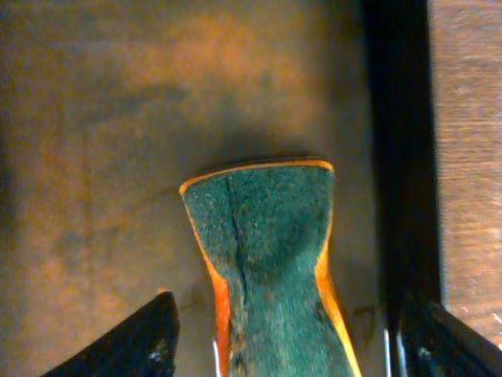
[request] To point my fingers straight at the sponge at (259, 205), up or down in my image?
1) up
2) down
[reply] 1
[request] How far in front of the end effector tip, along its axis, is the sponge at (259, 205)?
1) 3.0 cm
2) 1.8 cm
[reply] 1
[request] In which direction and by how much should the end effector translate sideways to align with the sponge at (259, 205) in centimetres?
[reply] 1.0 cm left
